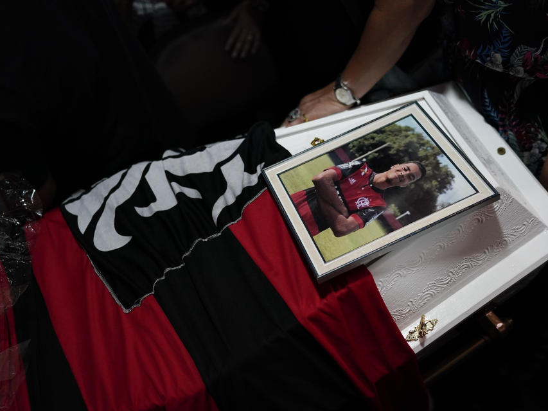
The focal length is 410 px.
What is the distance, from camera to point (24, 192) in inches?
33.5

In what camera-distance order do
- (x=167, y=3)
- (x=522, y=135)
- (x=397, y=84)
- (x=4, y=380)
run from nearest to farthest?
(x=4, y=380)
(x=522, y=135)
(x=397, y=84)
(x=167, y=3)

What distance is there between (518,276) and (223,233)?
1.83ft

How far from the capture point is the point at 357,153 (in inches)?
31.6

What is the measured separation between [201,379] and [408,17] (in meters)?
0.83

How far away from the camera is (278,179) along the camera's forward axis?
0.79m

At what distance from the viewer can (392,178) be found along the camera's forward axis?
75 cm

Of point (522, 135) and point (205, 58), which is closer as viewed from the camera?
point (522, 135)

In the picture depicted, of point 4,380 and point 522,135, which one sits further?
point 522,135

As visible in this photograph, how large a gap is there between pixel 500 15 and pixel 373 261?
0.51 m

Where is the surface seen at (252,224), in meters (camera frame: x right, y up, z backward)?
(-0.04, -0.04, -0.78)

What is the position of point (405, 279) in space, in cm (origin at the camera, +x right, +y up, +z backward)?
(24, -14, -76)

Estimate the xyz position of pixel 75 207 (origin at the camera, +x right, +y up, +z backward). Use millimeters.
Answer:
(-424, -3, -866)

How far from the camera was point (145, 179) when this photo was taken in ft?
2.80

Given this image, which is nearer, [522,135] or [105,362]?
[105,362]

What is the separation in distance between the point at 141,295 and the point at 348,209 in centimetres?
41

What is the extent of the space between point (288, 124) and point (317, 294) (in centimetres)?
50

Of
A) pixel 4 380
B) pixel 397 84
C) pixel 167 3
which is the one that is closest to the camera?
pixel 4 380

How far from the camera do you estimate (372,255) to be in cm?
70

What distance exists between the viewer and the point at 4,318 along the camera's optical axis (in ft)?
2.46

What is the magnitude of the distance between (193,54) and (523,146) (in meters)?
0.90

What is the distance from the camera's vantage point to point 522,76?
82cm

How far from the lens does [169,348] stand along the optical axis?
71cm
